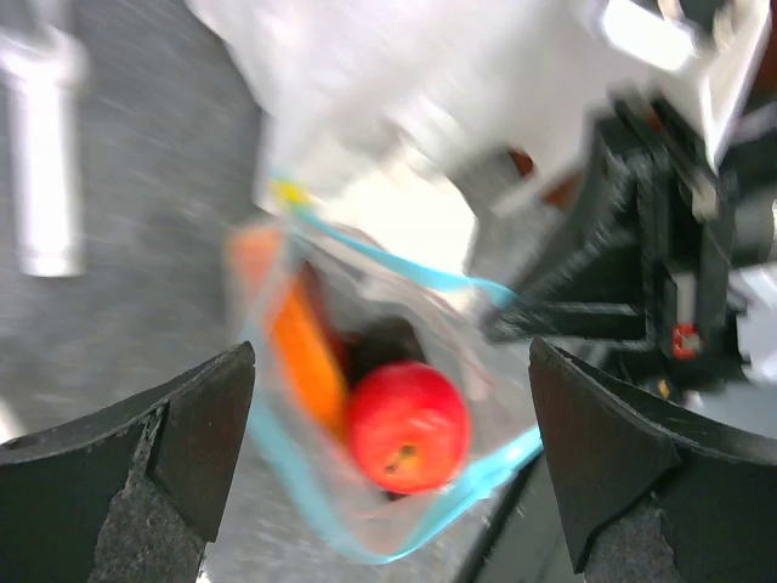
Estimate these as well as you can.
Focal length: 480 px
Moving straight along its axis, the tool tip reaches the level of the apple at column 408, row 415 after 4.2 cm.
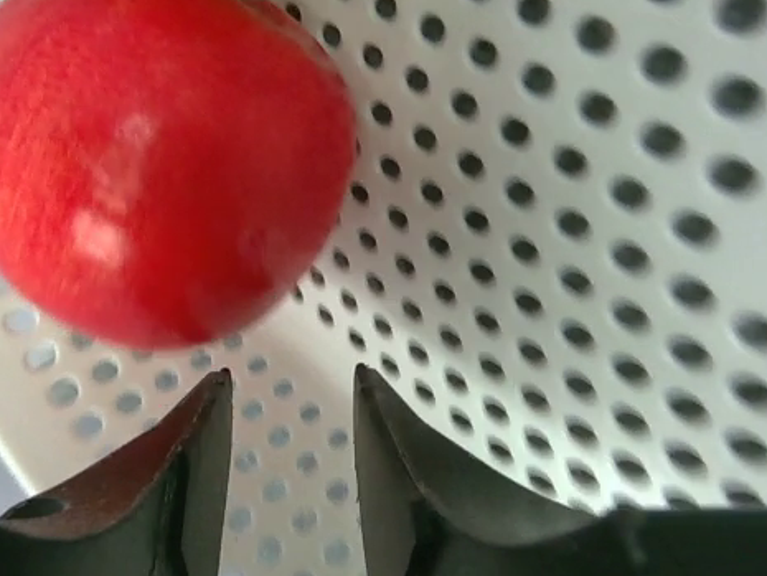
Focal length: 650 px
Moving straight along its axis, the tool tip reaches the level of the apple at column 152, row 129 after 1.3 cm.
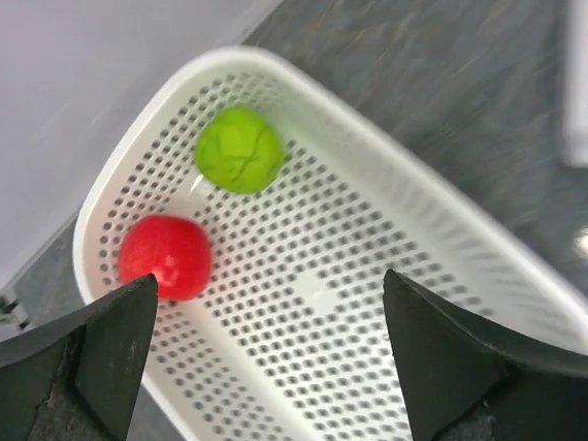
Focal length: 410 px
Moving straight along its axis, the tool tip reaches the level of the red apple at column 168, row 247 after 11.0 cm.
